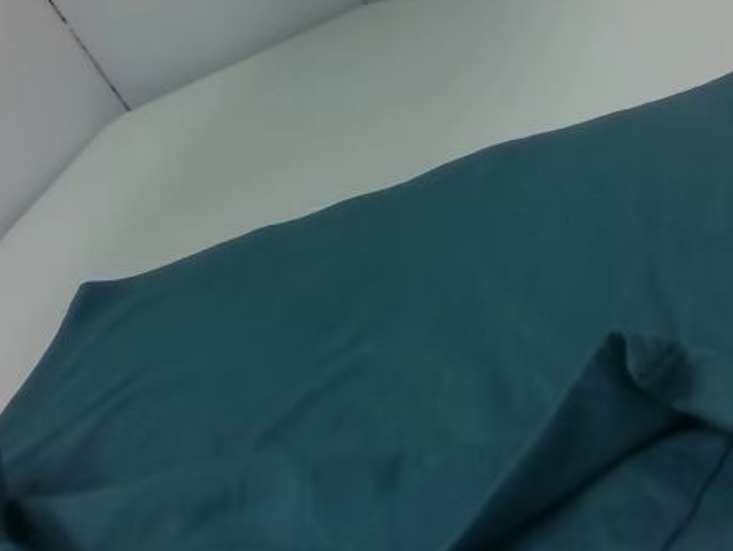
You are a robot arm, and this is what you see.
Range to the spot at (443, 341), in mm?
approximately 464 mm
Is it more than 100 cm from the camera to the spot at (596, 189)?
no
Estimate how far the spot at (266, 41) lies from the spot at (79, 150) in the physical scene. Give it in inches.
approximately 10.7 in
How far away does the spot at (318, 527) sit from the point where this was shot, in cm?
approximately 40.7 cm
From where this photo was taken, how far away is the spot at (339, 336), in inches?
approximately 20.4 in
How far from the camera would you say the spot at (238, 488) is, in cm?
approximately 45.8 cm
